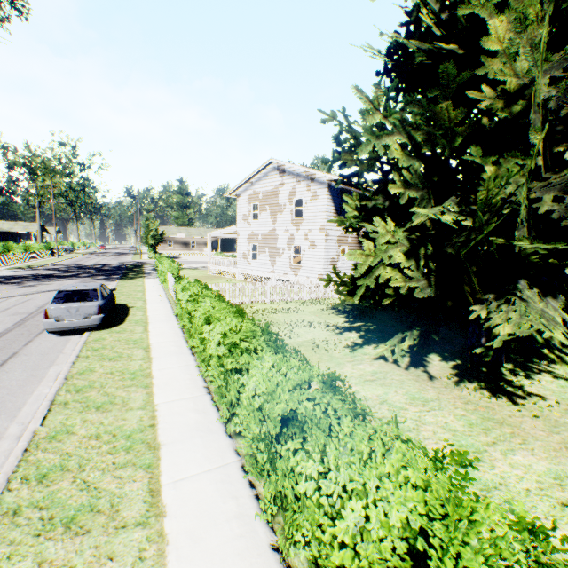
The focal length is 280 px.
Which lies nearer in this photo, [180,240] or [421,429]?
[421,429]

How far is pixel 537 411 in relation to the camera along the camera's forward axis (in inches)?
250

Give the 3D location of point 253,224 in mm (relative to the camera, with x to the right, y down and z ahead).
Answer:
(-2721, -5323, 25234)

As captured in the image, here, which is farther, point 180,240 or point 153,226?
point 180,240

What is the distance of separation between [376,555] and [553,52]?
34.1ft

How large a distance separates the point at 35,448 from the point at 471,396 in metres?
8.92

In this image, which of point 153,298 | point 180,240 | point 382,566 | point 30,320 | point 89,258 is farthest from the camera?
point 180,240

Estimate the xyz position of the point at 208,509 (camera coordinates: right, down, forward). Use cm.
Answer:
(-98, 293, 368)

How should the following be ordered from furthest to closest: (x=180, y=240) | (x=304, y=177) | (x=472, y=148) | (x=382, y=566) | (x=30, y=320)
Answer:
(x=180, y=240), (x=304, y=177), (x=30, y=320), (x=472, y=148), (x=382, y=566)

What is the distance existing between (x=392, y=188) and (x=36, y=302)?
1848cm

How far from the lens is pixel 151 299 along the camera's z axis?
16.5 meters

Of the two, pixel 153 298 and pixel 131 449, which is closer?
pixel 131 449

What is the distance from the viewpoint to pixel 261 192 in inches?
952

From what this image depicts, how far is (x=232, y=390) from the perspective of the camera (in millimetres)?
4875

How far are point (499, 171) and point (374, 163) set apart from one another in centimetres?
316

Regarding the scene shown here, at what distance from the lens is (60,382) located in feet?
22.2

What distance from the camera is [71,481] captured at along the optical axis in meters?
4.04

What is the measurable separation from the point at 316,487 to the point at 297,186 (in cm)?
2108

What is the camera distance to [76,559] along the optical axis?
3.06 meters

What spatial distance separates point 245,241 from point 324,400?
2391 centimetres

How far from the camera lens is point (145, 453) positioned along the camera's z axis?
15.1 ft

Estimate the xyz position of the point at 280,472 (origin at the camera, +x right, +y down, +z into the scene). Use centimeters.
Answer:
(-4, 207, 312)

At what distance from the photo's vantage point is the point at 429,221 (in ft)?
25.6
